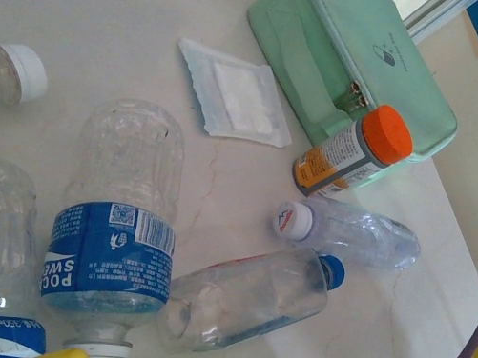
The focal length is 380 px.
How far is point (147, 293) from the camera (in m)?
0.185
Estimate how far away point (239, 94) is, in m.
0.367
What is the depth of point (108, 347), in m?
0.178
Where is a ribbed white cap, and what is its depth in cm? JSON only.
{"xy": [28, 64], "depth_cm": 20.3}
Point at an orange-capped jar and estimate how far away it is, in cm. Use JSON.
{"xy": [375, 142], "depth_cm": 32.1}
